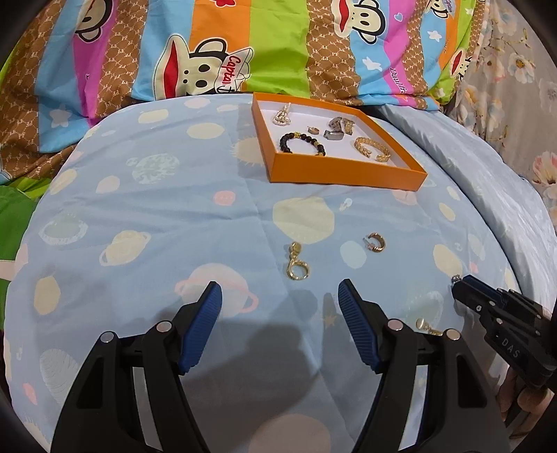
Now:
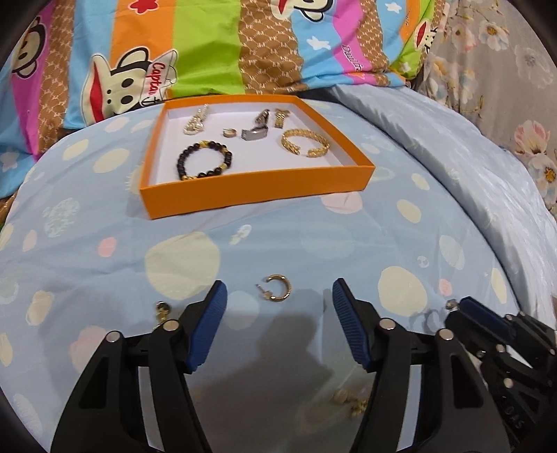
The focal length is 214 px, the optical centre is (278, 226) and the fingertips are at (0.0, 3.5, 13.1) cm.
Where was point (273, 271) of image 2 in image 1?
[371, 231]
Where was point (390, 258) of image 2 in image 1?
[438, 239]
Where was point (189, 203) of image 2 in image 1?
[307, 174]
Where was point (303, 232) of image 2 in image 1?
[384, 210]
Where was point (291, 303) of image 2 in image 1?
[386, 254]
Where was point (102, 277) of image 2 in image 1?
[223, 222]
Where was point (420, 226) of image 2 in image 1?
[455, 223]
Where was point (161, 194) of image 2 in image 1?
[287, 162]
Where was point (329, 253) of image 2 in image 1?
[402, 227]
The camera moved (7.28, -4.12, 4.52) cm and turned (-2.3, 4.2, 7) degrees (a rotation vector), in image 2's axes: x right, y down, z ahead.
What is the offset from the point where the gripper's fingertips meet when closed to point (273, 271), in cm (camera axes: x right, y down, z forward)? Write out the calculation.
Same point in image 1: (371, 231)
Lens distortion: too large to triangulate
Depth ≈ 14.1 cm
Right of the camera = (x − centre x) × depth ÷ focal length = (273 − 278) × 14.1 ÷ 214 = -0.3 cm
Down from the camera = (y − centre y) × depth ÷ focal length = (271 − 226) × 14.1 ÷ 214 = 3.0 cm
Offset = (right, down, depth) − fingertips = (-0.3, 3.0, 14.1) − (0.0, 3.5, 13.1) = (-0.3, -0.5, 1.0) cm
Between the fingers? maybe
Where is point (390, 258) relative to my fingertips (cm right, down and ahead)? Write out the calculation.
Same point in image 1: (438, 239)
Lens distortion: too large to triangulate
Depth ≈ 16.1 cm
Right of the camera ≈ 9.4 cm
Down from the camera ≈ 2.7 cm
Offset = (right, down, depth) − fingertips = (9.4, 2.7, 16.1) − (0.0, 3.5, 13.1) = (9.4, -0.8, 3.0) cm
Between the fingers? no
